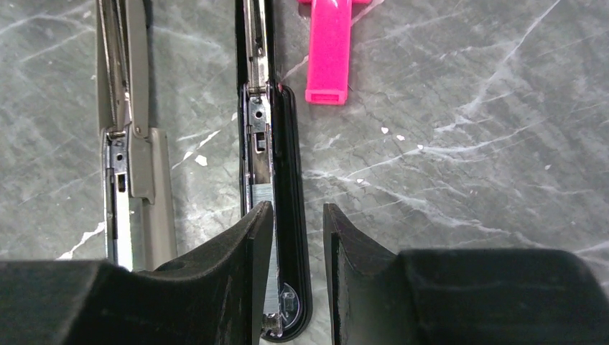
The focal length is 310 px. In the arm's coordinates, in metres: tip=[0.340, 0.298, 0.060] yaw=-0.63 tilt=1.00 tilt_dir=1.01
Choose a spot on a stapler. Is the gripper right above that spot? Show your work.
Stapler: at (138, 206)
Going straight down, the gripper lands at: (309, 210)
Offset right in the image ≈ -0.104 m
Offset up in the image ≈ 0.001 m
Image right, in the arm's axes = (cos(yaw), sin(yaw)) = (cos(-0.63), sin(-0.63)) = (0.808, -0.589)
Image up, in the arm's axes = (-sin(yaw), cos(yaw)) = (0.589, 0.808)
Move = offset right · image right + offset up · image up = -0.104 · (0.808, -0.589) + 0.001 · (0.589, 0.808) = (-0.083, 0.062) m
Target = tip + move = (0.340, 0.298) + (-0.083, 0.062) = (0.257, 0.360) m
Distance to move = √((-0.083)² + 0.062²) = 0.104 m
Lined up (within 0.02 m)? 0.104 ≥ 0.02, so no
